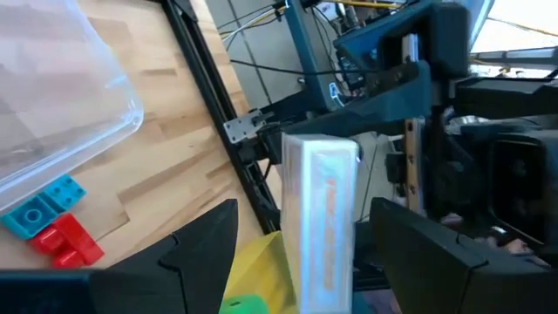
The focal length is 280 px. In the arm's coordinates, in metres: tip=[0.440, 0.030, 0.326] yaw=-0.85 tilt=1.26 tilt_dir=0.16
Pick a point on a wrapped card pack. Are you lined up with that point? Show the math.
Wrapped card pack: pixel (322, 217)
Where the gripper would land, going straight down: (307, 208)
Offset right in the picture ≈ -0.001 m
Offset up in the picture ≈ -0.006 m
Picture right, in the arm's axes = (cos(yaw), sin(yaw)) = (cos(-0.85), sin(-0.85)) = (0.660, -0.751)
Picture up, in the arm's axes = (-sin(yaw), cos(yaw)) = (0.751, 0.660)
Move = offset right × picture right + offset up × picture up = -0.001 × (0.660, -0.751) + (-0.006) × (0.751, 0.660) = (-0.005, -0.003) m
Target = tip + move = (0.440, 0.030) + (-0.005, -0.003) = (0.435, 0.027) m
Distance to move = √((-0.005)² + (-0.003)²) = 0.006 m
Lined up (within 0.02 m)? 0.006 < 0.02, so yes
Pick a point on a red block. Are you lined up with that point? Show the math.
Red block: pixel (64, 244)
Where the gripper would land, going straight down: (307, 208)
Offset right in the picture ≈ 0.047 m (measured in the arm's xy plane; from this camera angle, the point appears left of the landing spot)
Offset up in the picture ≈ 0.047 m (measured in the arm's xy plane; from this camera angle, the point appears below the landing spot)
Picture right, in the arm's axes = (cos(yaw), sin(yaw)) = (cos(-0.85), sin(-0.85)) = (0.660, -0.751)
Picture up, in the arm's axes = (-sin(yaw), cos(yaw)) = (0.751, 0.660)
Move = offset right × picture right + offset up × picture up = 0.047 × (0.660, -0.751) + 0.047 × (0.751, 0.660) = (0.066, -0.004) m
Target = tip + move = (0.440, 0.030) + (0.066, -0.004) = (0.506, 0.026) m
Distance to move = √(0.066² + (-0.004)²) = 0.066 m
Lined up (within 0.02 m)? 0.066 ≥ 0.02, so no
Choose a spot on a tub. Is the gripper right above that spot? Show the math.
Tub: pixel (60, 104)
Where the gripper would land, going straight down: (307, 208)
Offset right in the picture ≈ -0.016 m
Offset up in the picture ≈ 0.216 m
Picture right, in the arm's axes = (cos(yaw), sin(yaw)) = (cos(-0.85), sin(-0.85)) = (0.660, -0.751)
Picture up, in the arm's axes = (-sin(yaw), cos(yaw)) = (0.751, 0.660)
Move = offset right × picture right + offset up × picture up = -0.016 × (0.660, -0.751) + 0.216 × (0.751, 0.660) = (0.152, 0.155) m
Target = tip + move = (0.440, 0.030) + (0.152, 0.155) = (0.592, 0.185) m
Distance to move = √(0.152² + 0.155²) = 0.217 m
Lined up (within 0.02 m)? 0.217 ≥ 0.02, so no
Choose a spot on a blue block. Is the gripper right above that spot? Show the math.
Blue block: pixel (36, 214)
Where the gripper would land, going straight down: (307, 208)
Offset right in the picture ≈ 0.011 m (measured in the arm's xy plane; from this camera angle, the point appears left of the landing spot)
Offset up in the picture ≈ 0.070 m (measured in the arm's xy plane; from this camera angle, the point appears below the landing spot)
Picture right, in the arm's axes = (cos(yaw), sin(yaw)) = (cos(-0.85), sin(-0.85)) = (0.660, -0.751)
Picture up, in the arm's axes = (-sin(yaw), cos(yaw)) = (0.751, 0.660)
Move = offset right × picture right + offset up × picture up = 0.011 × (0.660, -0.751) + 0.070 × (0.751, 0.660) = (0.060, 0.038) m
Target = tip + move = (0.440, 0.030) + (0.060, 0.038) = (0.500, 0.068) m
Distance to move = √(0.060² + 0.038²) = 0.071 m
Lined up (within 0.02 m)? 0.071 ≥ 0.02, so no
